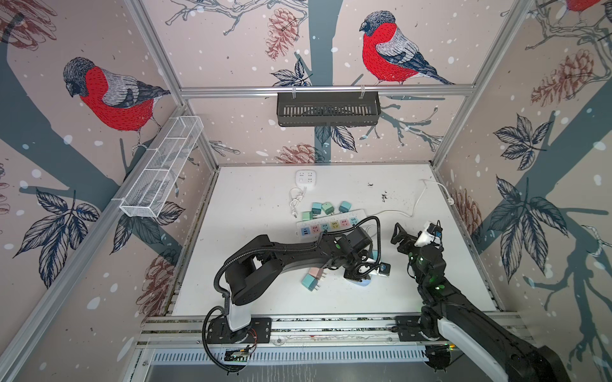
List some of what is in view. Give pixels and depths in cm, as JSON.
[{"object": "teal green front adapter", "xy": [311, 283], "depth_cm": 82.2}, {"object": "black hanging wire basket", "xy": [295, 109], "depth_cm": 95.8}]
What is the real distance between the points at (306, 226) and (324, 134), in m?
0.468
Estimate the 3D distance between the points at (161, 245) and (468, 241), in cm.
125.0
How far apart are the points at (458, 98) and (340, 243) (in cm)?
82.8
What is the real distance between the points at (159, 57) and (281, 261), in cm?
85.1
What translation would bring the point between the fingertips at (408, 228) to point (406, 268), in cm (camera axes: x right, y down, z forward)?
-3.3, 12.4, -6.9
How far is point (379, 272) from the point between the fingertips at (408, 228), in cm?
23.7
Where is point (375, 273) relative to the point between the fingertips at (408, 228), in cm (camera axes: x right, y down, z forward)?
-15.7, 11.2, -14.1
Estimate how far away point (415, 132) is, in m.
1.138
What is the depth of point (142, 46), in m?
0.779
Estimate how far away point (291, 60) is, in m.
0.886
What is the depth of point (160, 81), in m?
0.879
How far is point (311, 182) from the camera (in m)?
1.129
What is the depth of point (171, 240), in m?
0.923
